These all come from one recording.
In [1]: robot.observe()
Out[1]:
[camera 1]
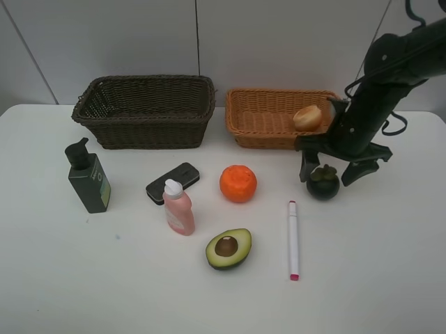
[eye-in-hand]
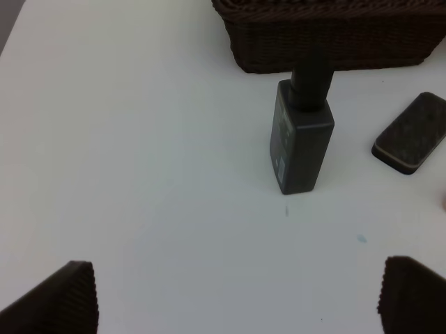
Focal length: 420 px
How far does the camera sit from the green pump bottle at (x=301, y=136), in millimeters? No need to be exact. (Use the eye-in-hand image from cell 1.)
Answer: 341 mm
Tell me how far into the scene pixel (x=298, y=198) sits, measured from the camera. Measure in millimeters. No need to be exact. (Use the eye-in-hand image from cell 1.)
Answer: 414 mm
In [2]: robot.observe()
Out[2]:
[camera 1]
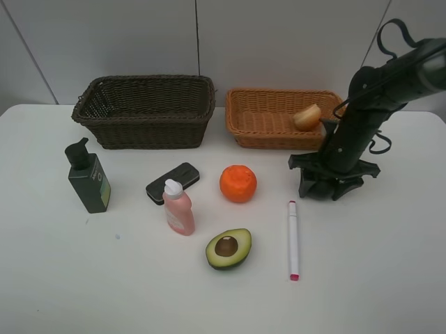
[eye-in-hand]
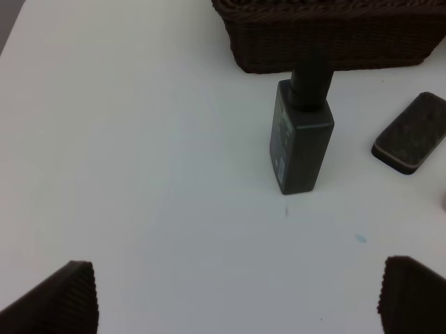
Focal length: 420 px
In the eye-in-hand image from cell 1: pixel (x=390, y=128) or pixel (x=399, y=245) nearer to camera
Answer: pixel (x=399, y=245)
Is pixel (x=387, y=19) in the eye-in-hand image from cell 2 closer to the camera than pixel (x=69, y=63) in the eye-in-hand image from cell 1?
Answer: yes
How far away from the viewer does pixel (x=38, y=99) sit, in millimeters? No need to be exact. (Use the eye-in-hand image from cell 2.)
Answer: 484 mm
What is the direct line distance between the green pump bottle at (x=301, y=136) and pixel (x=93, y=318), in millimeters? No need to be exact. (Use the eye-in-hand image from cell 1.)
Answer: 249 mm
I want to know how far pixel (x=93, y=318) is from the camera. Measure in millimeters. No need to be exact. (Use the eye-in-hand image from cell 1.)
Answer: 123 mm
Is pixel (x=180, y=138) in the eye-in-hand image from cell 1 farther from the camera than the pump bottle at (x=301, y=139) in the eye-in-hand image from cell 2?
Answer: yes
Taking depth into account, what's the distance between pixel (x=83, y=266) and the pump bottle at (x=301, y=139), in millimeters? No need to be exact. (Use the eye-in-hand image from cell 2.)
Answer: 254 mm
